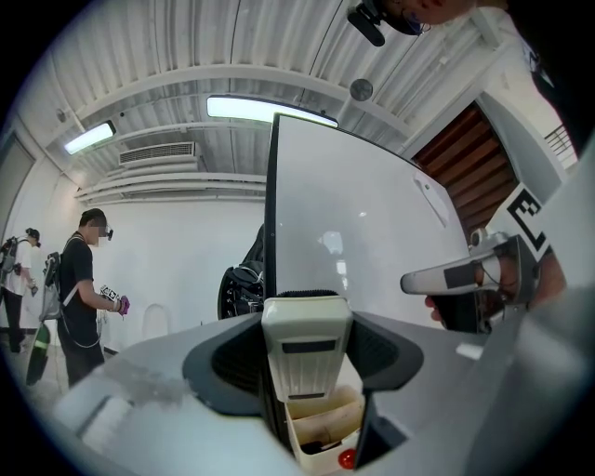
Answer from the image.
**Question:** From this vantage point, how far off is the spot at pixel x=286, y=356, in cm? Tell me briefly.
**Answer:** The camera is 8.8 cm from the spot at pixel x=286, y=356.

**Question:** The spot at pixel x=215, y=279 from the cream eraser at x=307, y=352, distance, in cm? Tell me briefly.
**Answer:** The distance is about 193.5 cm.

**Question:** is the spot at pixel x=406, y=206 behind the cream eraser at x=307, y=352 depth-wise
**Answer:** yes

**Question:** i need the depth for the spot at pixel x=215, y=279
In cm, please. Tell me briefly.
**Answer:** It's about 162.1 cm away.

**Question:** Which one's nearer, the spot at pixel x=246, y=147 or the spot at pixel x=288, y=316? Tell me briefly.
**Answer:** The spot at pixel x=288, y=316 is nearer.

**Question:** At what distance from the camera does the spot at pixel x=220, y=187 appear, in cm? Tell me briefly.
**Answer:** Looks like 168.2 cm.

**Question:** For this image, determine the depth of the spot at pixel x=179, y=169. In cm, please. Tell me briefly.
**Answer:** Around 139.6 cm.

